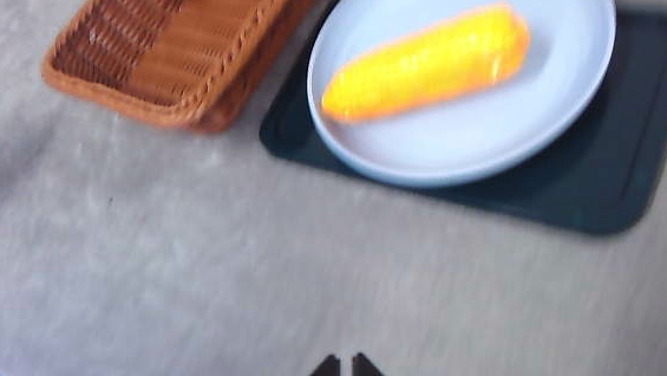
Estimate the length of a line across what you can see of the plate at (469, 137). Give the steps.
True size: about 19.2 cm
Edge pixels: (308, 73), (603, 73)
Apparent size = 603 - 308 = 295 px
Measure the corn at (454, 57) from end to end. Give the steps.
True size: about 13.6 cm
Edge pixels: (323, 106), (528, 31)
Apparent size = sqrt((528 - 323)^2 + (106 - 31)^2) = 218 px
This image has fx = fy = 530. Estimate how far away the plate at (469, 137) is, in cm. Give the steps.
Depth = focal length * true size / apparent size = 530 * 19.2 / 295 = 34.5 cm
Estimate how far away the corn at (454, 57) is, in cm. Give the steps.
Depth = focal length * true size / apparent size = 530 * 13.6 / 218 = 33.1 cm
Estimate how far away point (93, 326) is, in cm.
39.7
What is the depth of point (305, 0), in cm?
43.9
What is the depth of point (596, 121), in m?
0.322
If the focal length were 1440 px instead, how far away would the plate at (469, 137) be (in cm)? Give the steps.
Depth = focal length * true size / apparent size = 1440 * 19.2 / 295 = 93.7 cm
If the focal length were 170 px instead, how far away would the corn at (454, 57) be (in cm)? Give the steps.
Depth = focal length * true size / apparent size = 170 * 13.6 / 218 = 10.6 cm
